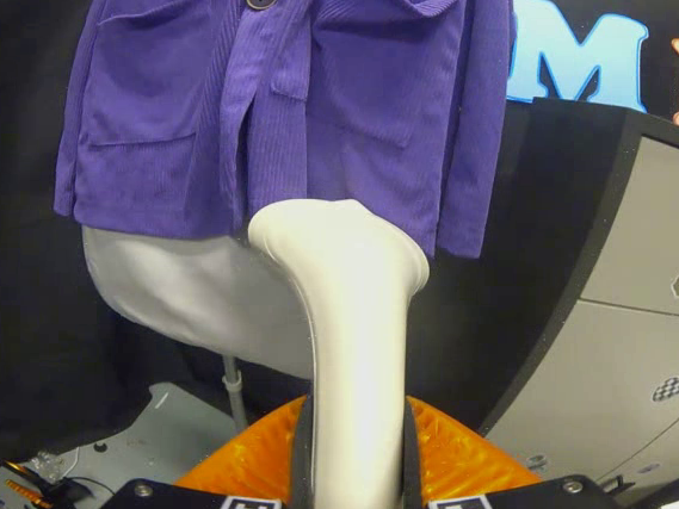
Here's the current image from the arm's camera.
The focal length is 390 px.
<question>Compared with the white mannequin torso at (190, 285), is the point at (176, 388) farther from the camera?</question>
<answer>Yep.</answer>
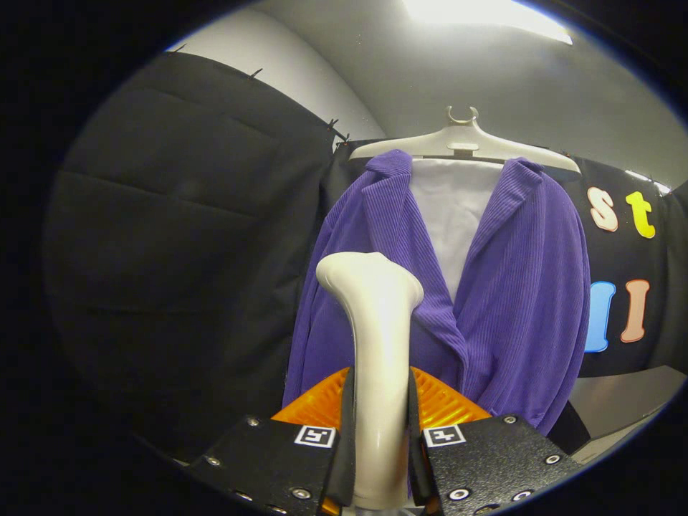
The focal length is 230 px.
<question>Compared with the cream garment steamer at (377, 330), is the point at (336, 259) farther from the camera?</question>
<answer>Yep.</answer>
